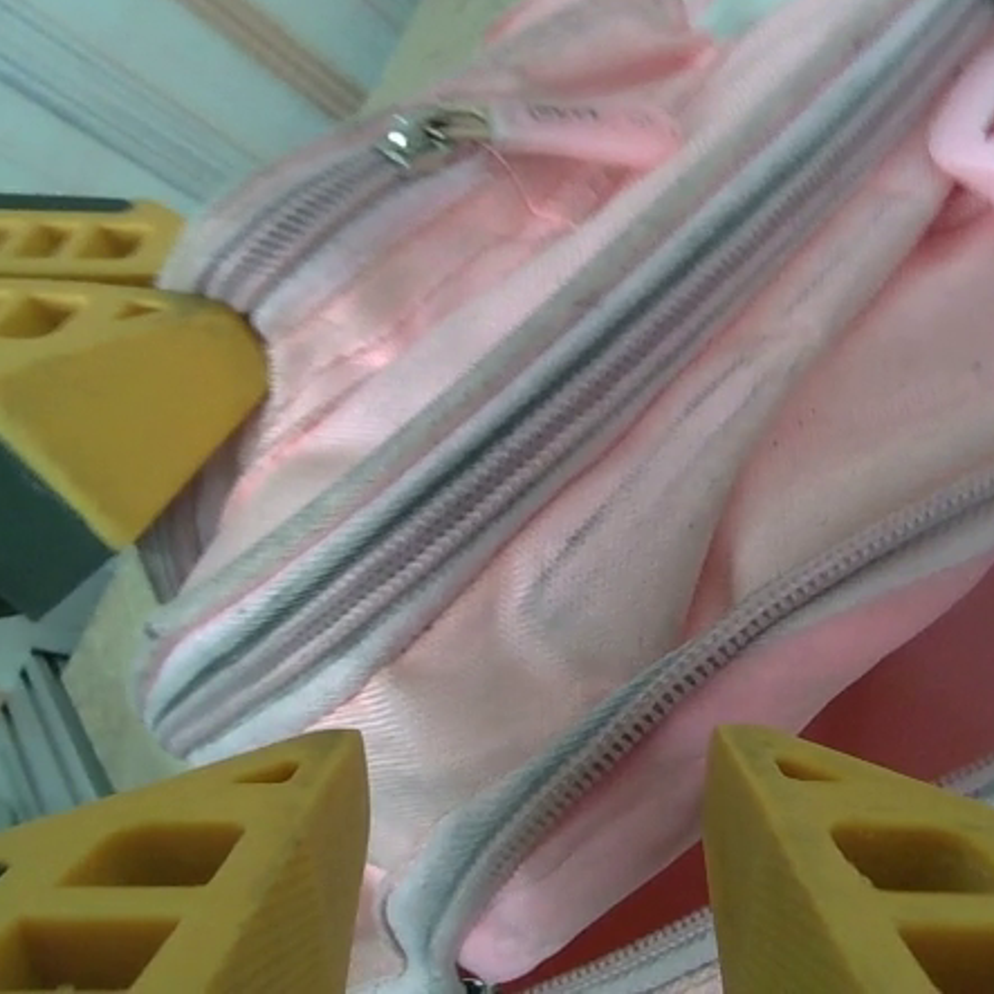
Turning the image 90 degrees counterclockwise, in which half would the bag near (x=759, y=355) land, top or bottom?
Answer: Top.
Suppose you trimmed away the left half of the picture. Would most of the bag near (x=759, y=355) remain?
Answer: Yes.
